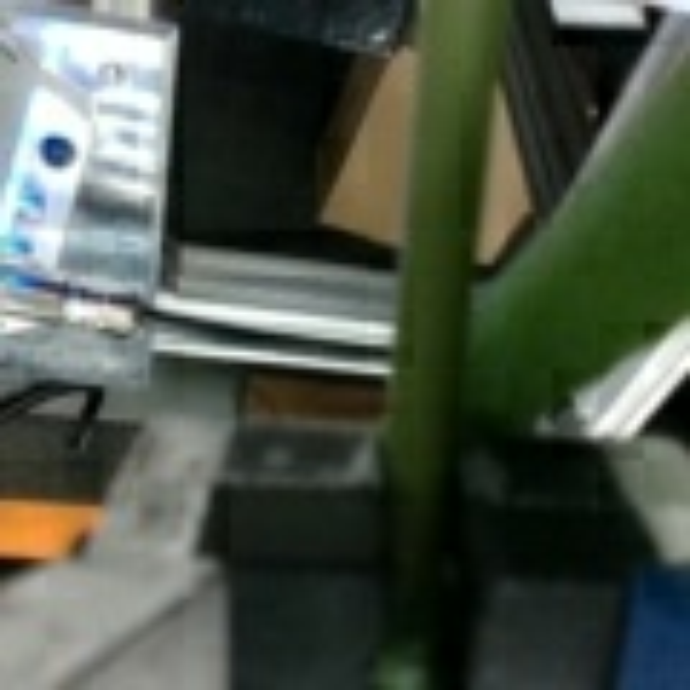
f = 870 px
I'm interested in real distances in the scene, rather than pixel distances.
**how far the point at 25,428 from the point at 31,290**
About 1690 millimetres

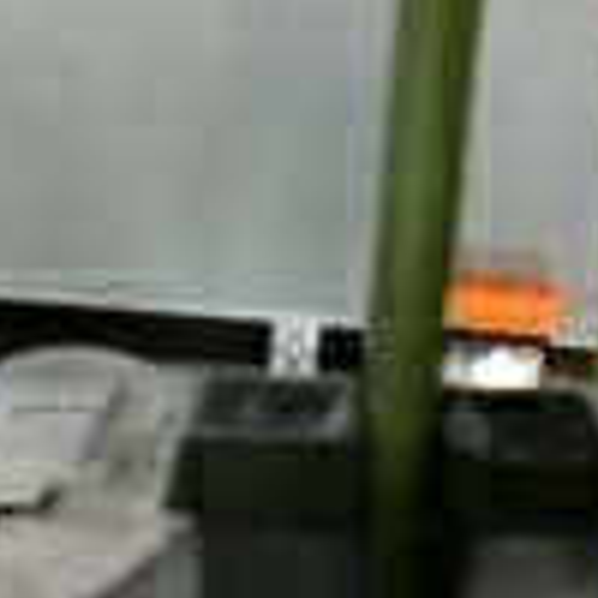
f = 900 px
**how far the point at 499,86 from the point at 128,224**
About 129 millimetres

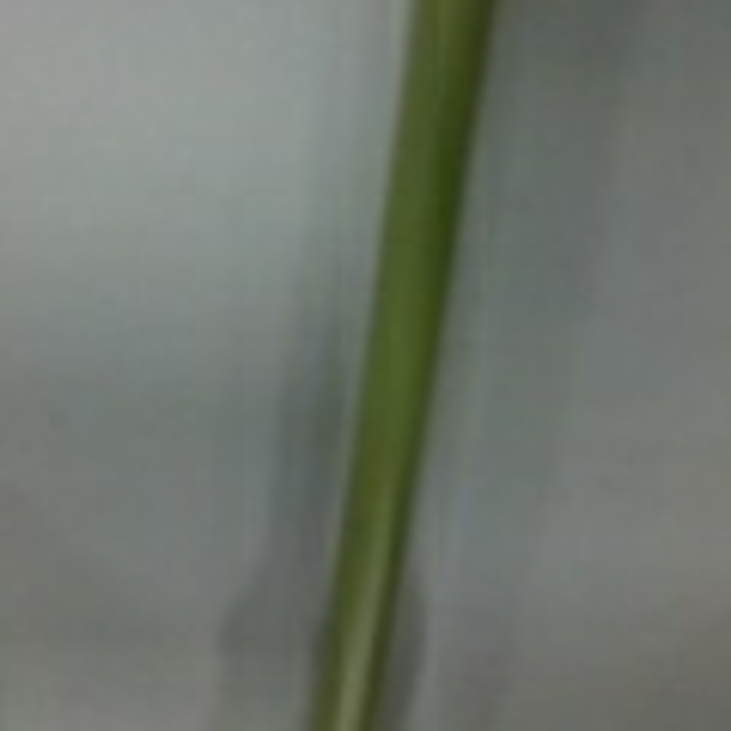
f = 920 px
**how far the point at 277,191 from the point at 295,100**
About 7 millimetres

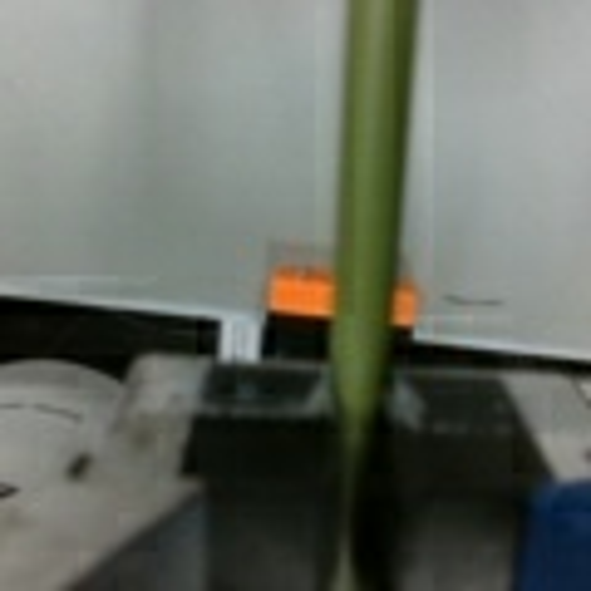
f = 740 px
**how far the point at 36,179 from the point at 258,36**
About 103 millimetres

